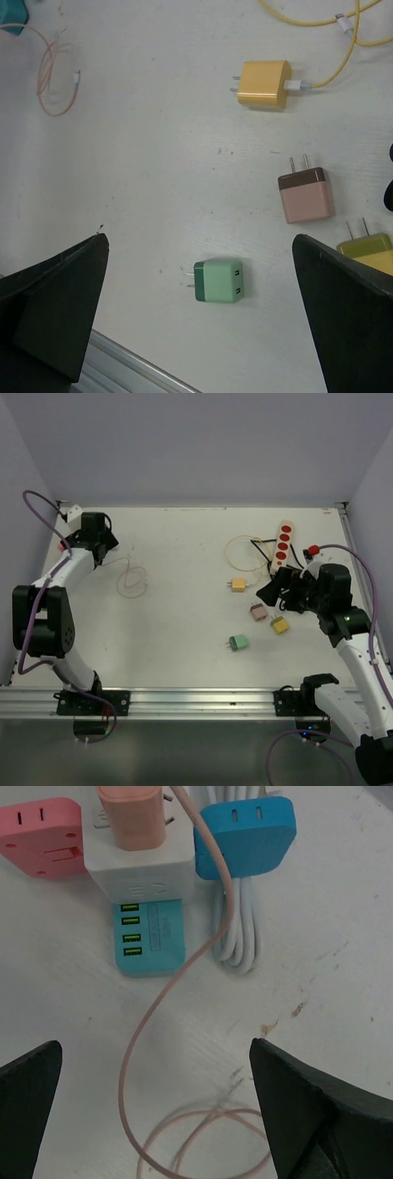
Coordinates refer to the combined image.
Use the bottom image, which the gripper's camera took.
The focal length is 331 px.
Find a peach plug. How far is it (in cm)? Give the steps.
Position in the image: (137, 815)
Endpoints: (107, 818), (164, 818)
Span in the image = 164 - 107 = 57 px
Physical span ~ 2.7 cm
Depth = focal length * physical span / span in the image = 331 * 2.7 / 57 = 15.7 cm
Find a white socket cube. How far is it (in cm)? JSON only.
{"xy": [140, 871], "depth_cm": 18.1}
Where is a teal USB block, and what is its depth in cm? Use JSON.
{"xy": [150, 938], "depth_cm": 23.0}
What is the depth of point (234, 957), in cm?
24.8
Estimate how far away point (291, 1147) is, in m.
0.103
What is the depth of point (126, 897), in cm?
21.7
